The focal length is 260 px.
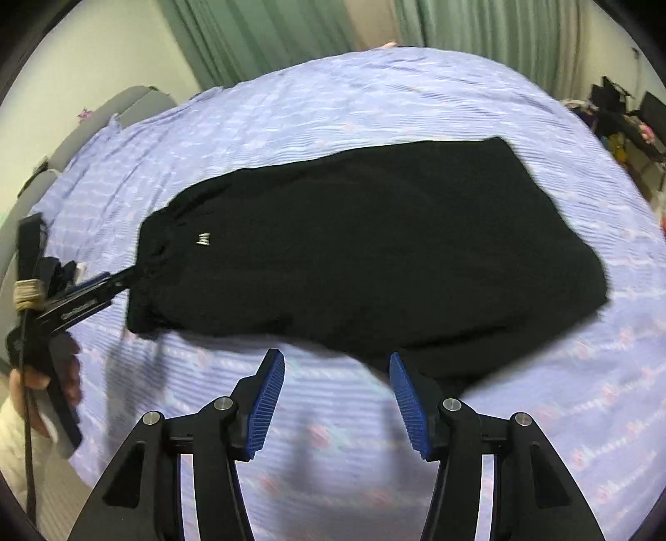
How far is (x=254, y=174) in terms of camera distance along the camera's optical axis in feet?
1.05

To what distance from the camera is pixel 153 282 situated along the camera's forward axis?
0.792 feet

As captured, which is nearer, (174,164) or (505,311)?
(505,311)

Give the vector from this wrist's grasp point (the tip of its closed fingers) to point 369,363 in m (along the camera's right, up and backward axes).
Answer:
(0.023, -0.021, -0.053)

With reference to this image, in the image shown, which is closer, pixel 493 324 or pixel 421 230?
pixel 493 324

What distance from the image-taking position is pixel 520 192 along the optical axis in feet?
0.72

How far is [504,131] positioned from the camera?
300 millimetres

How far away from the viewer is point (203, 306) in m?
0.22

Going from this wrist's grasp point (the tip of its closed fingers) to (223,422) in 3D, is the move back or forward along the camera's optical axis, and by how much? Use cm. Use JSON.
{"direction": "back", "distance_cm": 6.3}

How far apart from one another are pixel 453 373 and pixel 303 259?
0.15 meters

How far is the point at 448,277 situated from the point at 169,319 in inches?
10.46

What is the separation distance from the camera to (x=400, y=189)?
250mm

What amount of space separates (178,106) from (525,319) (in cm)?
159.1

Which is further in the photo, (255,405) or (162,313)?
(162,313)

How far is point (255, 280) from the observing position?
0.723ft

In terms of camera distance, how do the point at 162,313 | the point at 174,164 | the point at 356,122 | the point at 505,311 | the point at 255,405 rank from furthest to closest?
the point at 174,164 → the point at 356,122 → the point at 162,313 → the point at 505,311 → the point at 255,405

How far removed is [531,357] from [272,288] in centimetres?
22.4

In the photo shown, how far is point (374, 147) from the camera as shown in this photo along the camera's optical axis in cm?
30.0

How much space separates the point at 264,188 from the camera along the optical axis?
0.981ft

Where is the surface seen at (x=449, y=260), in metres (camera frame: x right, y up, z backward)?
(0.090, 0.020, -0.191)

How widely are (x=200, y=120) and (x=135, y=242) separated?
22.03 inches

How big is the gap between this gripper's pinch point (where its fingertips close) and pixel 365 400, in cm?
6.7

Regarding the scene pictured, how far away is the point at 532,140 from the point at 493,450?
18.42 inches

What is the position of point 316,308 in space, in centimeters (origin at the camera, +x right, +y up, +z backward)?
(-1.6, -1.8, -20.0)

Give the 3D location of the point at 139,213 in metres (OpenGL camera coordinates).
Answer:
(-0.419, 0.154, -0.411)

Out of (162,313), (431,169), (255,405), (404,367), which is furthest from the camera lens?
(431,169)

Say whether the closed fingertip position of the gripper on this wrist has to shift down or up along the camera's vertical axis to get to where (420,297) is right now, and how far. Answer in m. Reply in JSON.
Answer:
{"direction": "up", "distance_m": 0.028}
